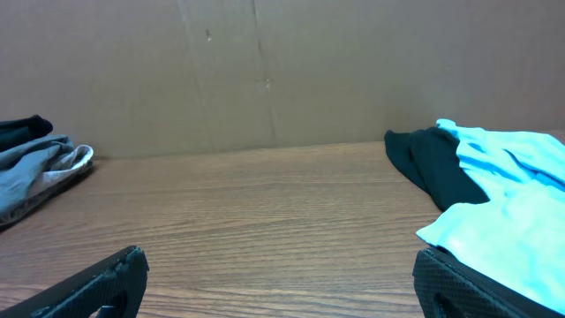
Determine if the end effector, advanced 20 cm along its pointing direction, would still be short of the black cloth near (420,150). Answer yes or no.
yes
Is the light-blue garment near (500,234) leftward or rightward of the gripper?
right
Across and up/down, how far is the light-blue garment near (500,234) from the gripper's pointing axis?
0.232 m right and 0.126 m down
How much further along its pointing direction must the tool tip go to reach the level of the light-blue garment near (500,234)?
about 0.168 m
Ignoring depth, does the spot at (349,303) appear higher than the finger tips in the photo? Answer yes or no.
no
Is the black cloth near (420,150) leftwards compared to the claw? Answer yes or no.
no
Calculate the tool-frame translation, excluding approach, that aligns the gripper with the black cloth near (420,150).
0.232 m right and 0.115 m down
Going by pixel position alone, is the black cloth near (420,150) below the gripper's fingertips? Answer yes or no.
no
